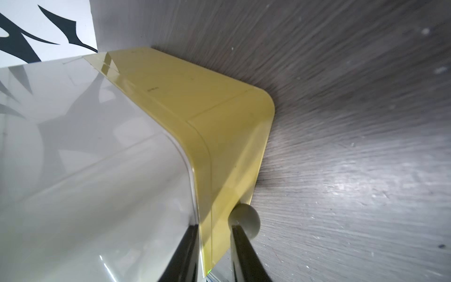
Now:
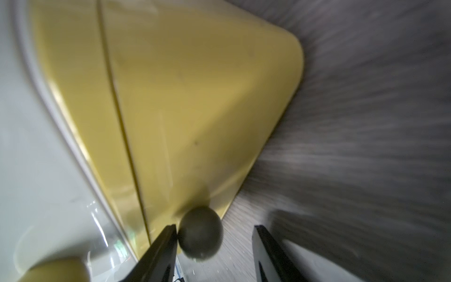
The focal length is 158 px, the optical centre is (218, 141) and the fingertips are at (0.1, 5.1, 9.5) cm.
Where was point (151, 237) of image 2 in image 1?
[212, 241]
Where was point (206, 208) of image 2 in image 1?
[240, 204]
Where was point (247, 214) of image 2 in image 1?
[267, 196]
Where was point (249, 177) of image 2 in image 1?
[261, 171]
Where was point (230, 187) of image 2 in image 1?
[251, 183]
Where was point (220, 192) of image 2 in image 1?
[247, 189]
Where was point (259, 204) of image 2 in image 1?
[273, 185]
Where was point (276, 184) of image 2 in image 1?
[279, 168]
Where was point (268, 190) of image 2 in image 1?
[275, 174]
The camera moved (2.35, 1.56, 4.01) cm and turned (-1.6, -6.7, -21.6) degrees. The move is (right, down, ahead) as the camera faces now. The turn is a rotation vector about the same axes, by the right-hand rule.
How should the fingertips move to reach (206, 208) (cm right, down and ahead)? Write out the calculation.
Same point in image 1: (240, 204)
Lens distortion: small, but non-square pixels can throw off triangulation
Estimated depth ≈ 9.2 cm
Right of the camera ≈ -0.7 cm
Down from the camera ≈ 3.6 cm
From the fingertips = (right, down, depth) - fingertips = (-0.7, 3.6, 9.2) - (0.1, 5.1, 9.5) = (-0.8, -1.5, -0.3) cm
Between the fingers? maybe
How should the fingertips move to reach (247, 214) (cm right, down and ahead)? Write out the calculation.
Same point in image 1: (267, 196)
Lens distortion: small, but non-square pixels can throw off triangulation
Estimated depth ≈ 10.6 cm
Right of the camera ≈ 2.0 cm
Down from the camera ≈ 4.6 cm
From the fingertips = (right, down, depth) - fingertips = (2.0, 4.6, 10.6) - (0.1, 5.1, 9.5) = (1.9, -0.5, 1.1) cm
Between the fingers? maybe
